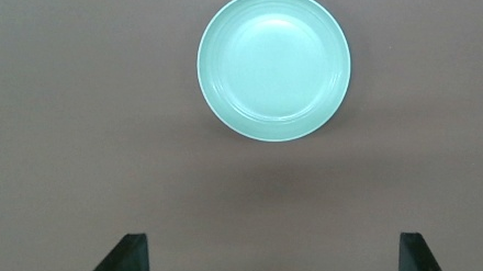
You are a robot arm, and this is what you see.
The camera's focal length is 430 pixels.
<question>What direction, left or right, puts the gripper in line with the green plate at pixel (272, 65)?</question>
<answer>left</answer>
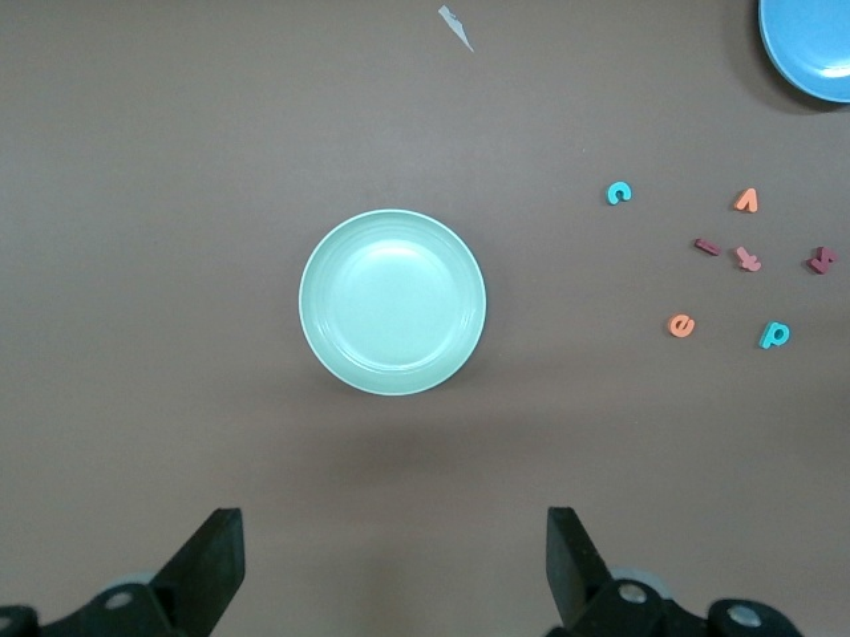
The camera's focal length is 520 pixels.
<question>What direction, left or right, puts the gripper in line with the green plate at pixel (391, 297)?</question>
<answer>left</answer>
